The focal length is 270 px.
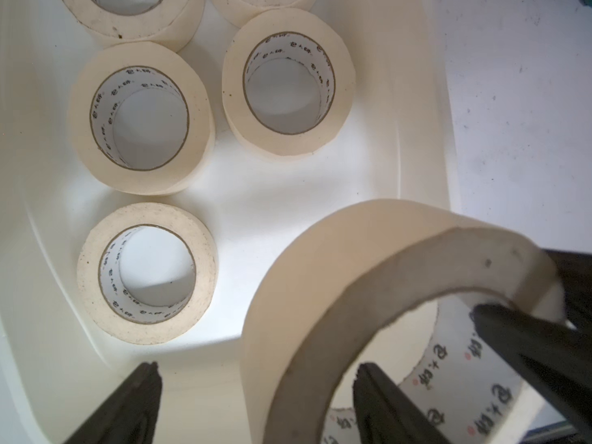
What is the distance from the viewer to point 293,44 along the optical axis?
0.800ft

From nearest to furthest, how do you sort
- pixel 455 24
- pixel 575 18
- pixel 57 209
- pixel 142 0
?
1. pixel 57 209
2. pixel 142 0
3. pixel 455 24
4. pixel 575 18

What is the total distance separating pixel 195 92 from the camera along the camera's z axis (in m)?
0.216

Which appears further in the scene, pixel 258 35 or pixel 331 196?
pixel 331 196

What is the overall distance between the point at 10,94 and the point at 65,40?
0.071 m

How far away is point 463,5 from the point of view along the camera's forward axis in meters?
0.300

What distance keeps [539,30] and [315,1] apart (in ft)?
0.777

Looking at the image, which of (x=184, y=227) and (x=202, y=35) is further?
(x=202, y=35)

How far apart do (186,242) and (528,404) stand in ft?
0.754

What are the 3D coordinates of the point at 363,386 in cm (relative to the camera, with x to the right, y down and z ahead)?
(2.1, 5.0, 9.2)

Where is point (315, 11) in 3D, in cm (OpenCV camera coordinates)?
(1.7, -19.1, 26.8)

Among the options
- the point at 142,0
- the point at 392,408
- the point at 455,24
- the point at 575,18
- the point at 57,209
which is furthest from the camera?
the point at 575,18

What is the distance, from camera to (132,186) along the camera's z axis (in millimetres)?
210

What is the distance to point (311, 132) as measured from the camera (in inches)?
9.40

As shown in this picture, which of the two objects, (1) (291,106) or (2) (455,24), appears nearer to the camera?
(1) (291,106)

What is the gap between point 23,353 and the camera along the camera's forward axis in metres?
0.158

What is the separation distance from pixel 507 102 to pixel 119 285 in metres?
0.427

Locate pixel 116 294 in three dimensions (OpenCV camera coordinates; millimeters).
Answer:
(-162, 62, 225)

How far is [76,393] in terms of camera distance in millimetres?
190

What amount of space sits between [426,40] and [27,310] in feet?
1.107

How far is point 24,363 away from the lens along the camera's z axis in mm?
157

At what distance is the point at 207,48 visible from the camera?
250 millimetres

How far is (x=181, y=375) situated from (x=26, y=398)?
12.2cm
